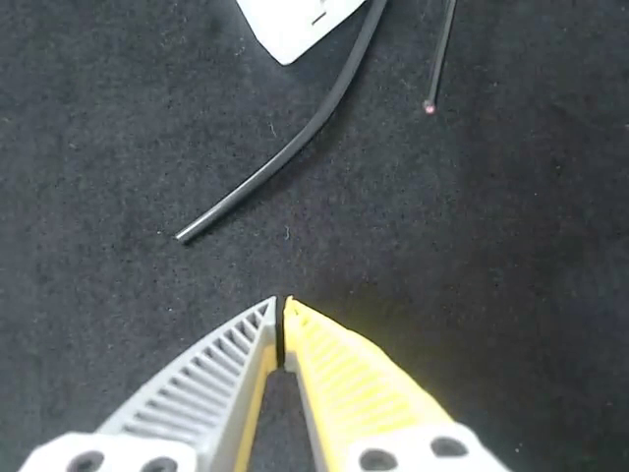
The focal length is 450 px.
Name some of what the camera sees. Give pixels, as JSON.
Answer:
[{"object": "smooth black cord", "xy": [295, 147]}, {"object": "thinner wire", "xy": [431, 107]}]

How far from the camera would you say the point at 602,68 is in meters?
0.157

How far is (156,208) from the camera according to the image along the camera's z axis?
0.518 ft

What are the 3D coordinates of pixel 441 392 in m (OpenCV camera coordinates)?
(0.042, 0.050, 0.138)

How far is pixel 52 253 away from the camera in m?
0.158

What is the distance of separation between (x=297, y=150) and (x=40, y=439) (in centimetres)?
12.7

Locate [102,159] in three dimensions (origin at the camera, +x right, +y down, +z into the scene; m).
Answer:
(-0.073, -0.026, 0.164)

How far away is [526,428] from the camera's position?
134mm

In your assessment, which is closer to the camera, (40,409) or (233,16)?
(40,409)

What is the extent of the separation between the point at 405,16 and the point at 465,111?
0.143ft

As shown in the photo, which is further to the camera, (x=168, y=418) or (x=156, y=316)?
(x=156, y=316)

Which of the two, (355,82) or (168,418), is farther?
(355,82)

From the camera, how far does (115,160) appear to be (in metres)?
0.163

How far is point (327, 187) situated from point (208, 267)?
49 mm

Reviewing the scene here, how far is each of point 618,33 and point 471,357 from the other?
0.417ft

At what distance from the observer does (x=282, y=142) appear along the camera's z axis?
0.160 meters

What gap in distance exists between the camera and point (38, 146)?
16.7cm

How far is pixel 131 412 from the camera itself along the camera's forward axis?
0.082 m
